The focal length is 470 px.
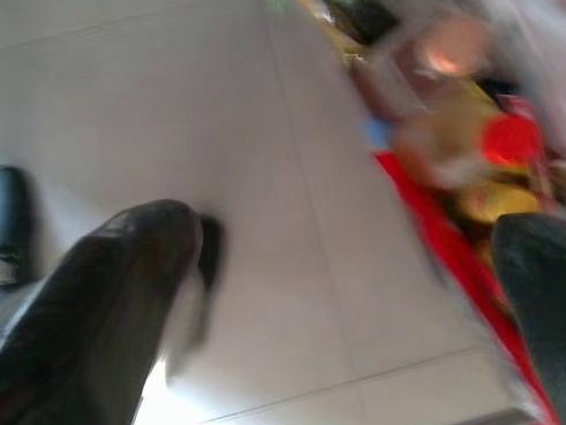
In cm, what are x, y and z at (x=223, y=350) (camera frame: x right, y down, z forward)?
(-8.9, 20.5, 70.0)

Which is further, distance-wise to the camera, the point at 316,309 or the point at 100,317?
the point at 316,309

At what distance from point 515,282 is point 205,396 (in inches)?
27.23

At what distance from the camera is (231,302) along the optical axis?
695 millimetres

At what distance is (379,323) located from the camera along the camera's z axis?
2.283 feet

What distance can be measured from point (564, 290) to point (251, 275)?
2.067 ft

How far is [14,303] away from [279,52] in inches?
25.50

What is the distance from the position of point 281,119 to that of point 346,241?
205 millimetres

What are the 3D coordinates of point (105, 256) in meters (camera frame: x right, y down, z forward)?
(-0.026, 0.006, 0.069)

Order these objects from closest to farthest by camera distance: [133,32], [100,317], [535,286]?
[100,317]
[535,286]
[133,32]

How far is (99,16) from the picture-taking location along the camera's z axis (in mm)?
650

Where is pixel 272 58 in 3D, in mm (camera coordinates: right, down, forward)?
(-15, -224, 666)

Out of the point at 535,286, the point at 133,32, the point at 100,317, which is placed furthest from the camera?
the point at 133,32

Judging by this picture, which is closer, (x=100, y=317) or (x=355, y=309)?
(x=100, y=317)

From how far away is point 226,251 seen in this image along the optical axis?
69.2cm

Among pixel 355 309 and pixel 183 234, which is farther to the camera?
pixel 355 309

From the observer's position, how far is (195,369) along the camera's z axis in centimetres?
69.9

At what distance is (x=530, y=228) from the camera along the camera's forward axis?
0.084m

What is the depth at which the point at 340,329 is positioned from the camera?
0.697 metres

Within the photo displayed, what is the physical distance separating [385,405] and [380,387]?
3.0 cm

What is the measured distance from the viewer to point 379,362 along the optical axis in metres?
0.699

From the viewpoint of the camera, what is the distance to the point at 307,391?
0.703m

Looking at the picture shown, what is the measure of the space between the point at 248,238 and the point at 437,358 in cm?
33.4
